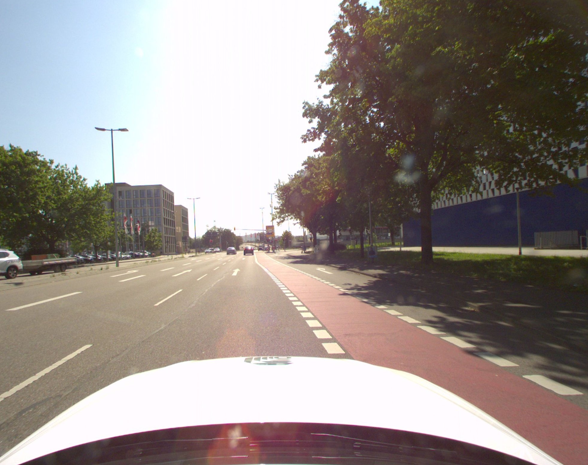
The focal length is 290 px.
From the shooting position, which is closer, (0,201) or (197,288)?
(197,288)

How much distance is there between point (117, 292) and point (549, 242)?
30951 millimetres

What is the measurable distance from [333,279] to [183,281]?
6.90 meters

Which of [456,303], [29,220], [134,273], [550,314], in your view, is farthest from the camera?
[29,220]

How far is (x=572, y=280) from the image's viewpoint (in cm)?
992

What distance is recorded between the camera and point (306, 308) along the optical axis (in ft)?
23.2

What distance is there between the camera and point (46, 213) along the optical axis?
89.2 feet

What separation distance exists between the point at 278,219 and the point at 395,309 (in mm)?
42565

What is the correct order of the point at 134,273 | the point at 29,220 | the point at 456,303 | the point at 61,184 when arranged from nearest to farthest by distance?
the point at 456,303 < the point at 134,273 < the point at 29,220 < the point at 61,184

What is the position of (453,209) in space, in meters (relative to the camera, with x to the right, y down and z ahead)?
(18.44, -2.54, 36.42)

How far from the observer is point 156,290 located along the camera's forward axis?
1003 cm

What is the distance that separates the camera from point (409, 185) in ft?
60.9

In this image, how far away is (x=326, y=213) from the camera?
33.8 metres

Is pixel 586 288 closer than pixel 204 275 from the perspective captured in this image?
Yes

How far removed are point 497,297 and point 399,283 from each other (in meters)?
4.01

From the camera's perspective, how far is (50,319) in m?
5.79

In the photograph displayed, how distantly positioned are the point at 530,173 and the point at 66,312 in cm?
1963

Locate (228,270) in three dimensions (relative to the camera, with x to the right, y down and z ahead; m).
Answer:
(-4.36, 2.45, 18.45)

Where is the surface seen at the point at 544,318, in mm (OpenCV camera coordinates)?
(4529, 1572, 5767)

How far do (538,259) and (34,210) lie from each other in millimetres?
39833

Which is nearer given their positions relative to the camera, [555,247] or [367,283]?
[367,283]

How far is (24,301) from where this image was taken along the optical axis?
7654mm

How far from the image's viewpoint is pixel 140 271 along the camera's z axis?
1843cm
